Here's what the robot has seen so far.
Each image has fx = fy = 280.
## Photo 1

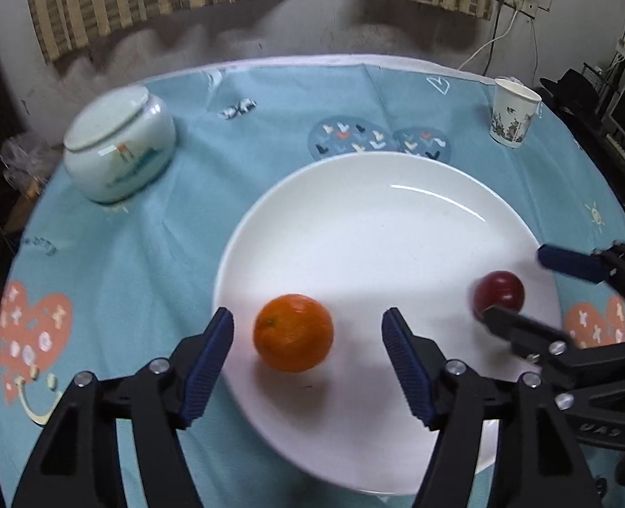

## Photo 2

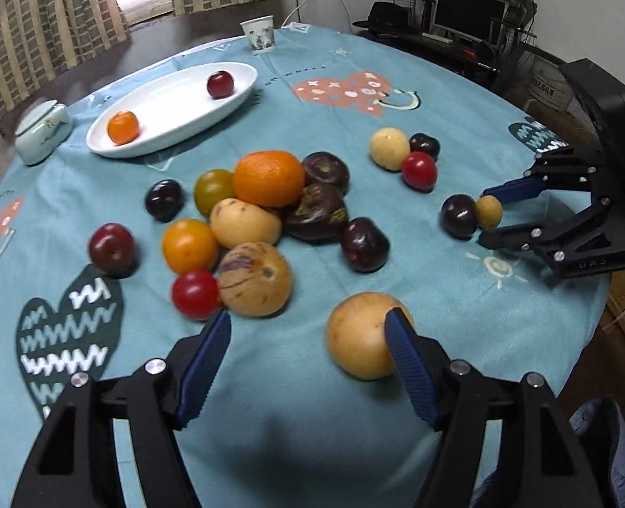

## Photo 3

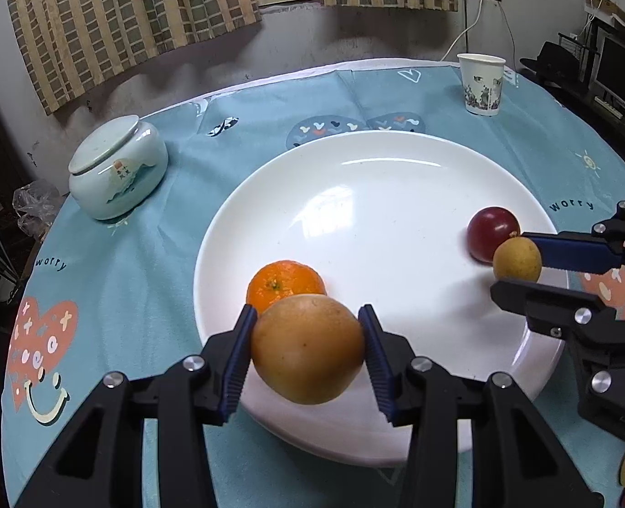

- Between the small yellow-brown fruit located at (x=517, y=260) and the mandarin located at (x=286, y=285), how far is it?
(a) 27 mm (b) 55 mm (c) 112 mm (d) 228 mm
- (c) 112 mm
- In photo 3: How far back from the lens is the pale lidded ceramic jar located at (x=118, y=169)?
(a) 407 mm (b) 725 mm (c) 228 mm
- (c) 228 mm
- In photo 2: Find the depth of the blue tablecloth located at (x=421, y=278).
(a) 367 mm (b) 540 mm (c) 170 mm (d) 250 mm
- (c) 170 mm
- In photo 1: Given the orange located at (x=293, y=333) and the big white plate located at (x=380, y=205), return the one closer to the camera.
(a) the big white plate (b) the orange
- (b) the orange
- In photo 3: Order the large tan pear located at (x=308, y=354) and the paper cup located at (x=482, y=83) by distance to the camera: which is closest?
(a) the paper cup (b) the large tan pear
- (b) the large tan pear
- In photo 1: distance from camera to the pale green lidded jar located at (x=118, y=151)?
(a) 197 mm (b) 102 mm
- (a) 197 mm
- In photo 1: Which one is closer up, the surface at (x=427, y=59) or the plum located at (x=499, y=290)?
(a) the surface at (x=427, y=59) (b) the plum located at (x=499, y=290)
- (b) the plum located at (x=499, y=290)
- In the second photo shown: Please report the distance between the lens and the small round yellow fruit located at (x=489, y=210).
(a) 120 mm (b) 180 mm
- (b) 180 mm
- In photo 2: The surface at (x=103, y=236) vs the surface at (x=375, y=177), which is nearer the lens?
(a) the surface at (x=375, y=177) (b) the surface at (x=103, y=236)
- (b) the surface at (x=103, y=236)
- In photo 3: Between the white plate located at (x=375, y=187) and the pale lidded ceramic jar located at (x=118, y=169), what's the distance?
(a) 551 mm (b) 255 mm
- (b) 255 mm
